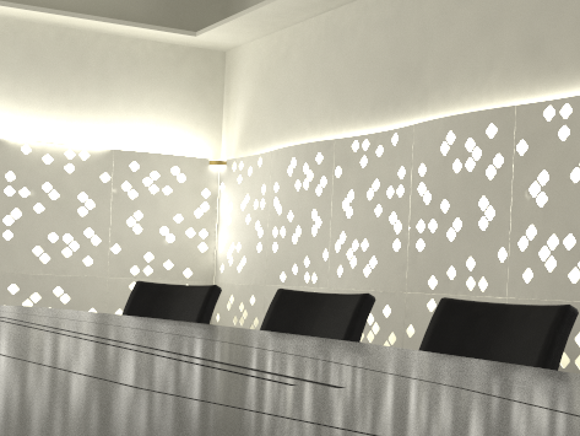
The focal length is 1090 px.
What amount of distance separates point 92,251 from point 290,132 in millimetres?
1164

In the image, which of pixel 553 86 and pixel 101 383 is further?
pixel 553 86

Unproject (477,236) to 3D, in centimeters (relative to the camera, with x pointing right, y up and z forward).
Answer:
(66, -7, 387)

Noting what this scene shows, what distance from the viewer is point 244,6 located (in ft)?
19.2

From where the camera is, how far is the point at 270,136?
5480mm

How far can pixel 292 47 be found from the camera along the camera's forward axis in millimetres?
5339

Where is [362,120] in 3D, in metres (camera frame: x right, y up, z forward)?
(0.31, 0.41, 4.73)

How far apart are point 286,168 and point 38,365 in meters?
3.85

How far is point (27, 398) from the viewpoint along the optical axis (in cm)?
97

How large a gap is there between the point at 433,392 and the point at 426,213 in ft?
9.69

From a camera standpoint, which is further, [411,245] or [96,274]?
[96,274]

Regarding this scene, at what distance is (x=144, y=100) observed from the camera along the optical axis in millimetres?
5783

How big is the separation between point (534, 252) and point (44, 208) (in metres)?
2.69

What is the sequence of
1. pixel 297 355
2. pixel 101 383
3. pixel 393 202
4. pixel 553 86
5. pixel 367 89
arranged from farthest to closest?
pixel 367 89
pixel 393 202
pixel 553 86
pixel 297 355
pixel 101 383

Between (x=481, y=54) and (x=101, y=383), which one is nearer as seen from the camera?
(x=101, y=383)

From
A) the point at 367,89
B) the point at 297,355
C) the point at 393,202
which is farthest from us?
the point at 367,89

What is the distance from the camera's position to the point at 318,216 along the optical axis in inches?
191

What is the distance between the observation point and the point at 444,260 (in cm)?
404

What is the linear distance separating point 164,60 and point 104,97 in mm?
399

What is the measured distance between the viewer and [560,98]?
141 inches

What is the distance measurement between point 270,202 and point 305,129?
39 centimetres

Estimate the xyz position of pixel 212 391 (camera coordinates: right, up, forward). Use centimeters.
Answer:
(-8, -18, 111)

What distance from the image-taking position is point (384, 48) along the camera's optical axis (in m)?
4.61
